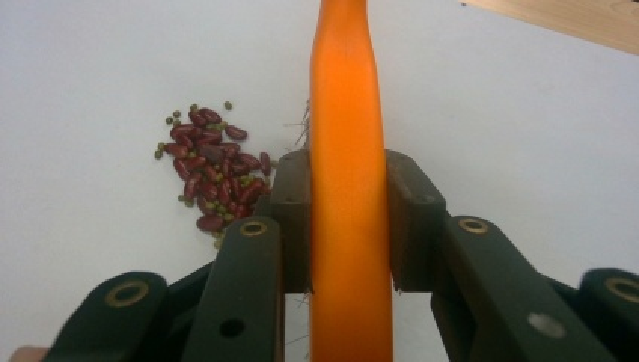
> what is distance of the brush at column 350, row 113 to the camera
[centimetres] Leave out the unit. It may not be in the frame, in which case answer can't see it.
8.3
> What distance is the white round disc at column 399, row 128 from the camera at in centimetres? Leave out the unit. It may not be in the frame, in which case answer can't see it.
can't see it
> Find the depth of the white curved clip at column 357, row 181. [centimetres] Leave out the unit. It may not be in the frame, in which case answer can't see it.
can't see it
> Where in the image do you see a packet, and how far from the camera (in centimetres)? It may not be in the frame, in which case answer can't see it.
can't see it
